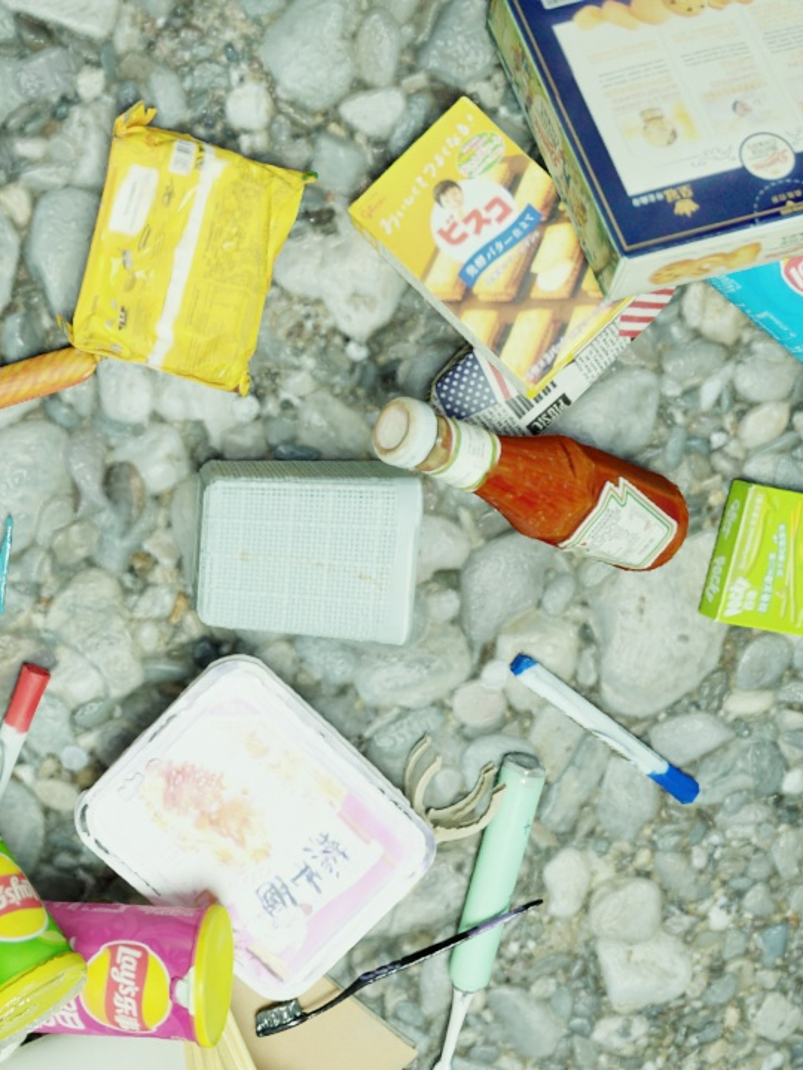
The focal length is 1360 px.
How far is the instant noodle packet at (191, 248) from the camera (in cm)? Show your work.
Opposite edges: (154, 108), (81, 351)
Actual span parallel to the image plane ≈ 13.2 cm
Apparent span = √((154 - 81)² + (351 - 108)²) = 254 px
Distance from the camera = focal length × actual span / apparent span = 1360 × 13.2 / 254 = 70.7 cm
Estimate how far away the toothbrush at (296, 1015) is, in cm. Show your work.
Opposite edges: (255, 1019), (540, 905)
Actual span parallel to the image plane ≈ 18.2 cm
Apparent span = √((540 - 255)² + (1019 - 905)²) = 307 px
Distance from the camera = focal length × actual span / apparent span = 1360 × 18.2 / 307 = 80.6 cm
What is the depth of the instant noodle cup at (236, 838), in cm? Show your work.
Opposite edges: (147, 728), (366, 934)
Actual span parallel to the image plane ≈ 16.9 cm
Apparent span = √((366 - 147)² + (934 - 728)²) = 301 px
Distance from the camera = focal length × actual span / apparent span = 1360 × 16.9 / 301 = 76.4 cm
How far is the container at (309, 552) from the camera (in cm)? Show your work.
Opposite edges: (195, 549), (417, 549)
Actual span parallel to the image plane ≈ 11.9 cm
Apparent span = 417 - 195 = 222 px
Distance from the camera = focal length × actual span / apparent span = 1360 × 11.9 / 222 = 72.9 cm
